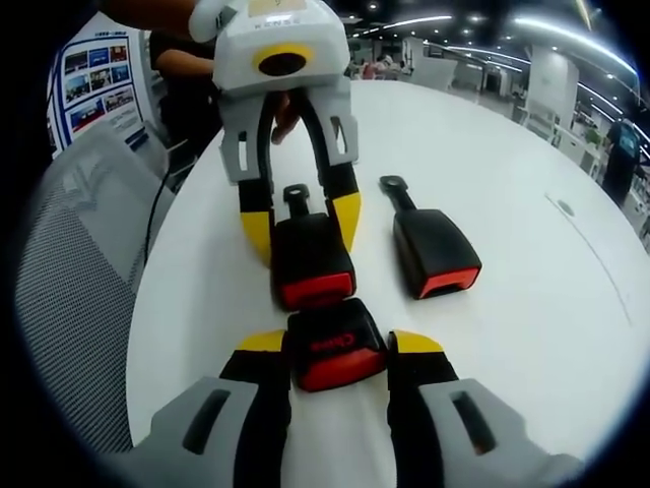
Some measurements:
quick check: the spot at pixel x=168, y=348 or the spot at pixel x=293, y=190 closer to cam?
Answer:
the spot at pixel x=168, y=348
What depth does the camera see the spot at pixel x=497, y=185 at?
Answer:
24.9 cm
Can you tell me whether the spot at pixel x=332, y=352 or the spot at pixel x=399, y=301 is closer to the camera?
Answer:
the spot at pixel x=332, y=352
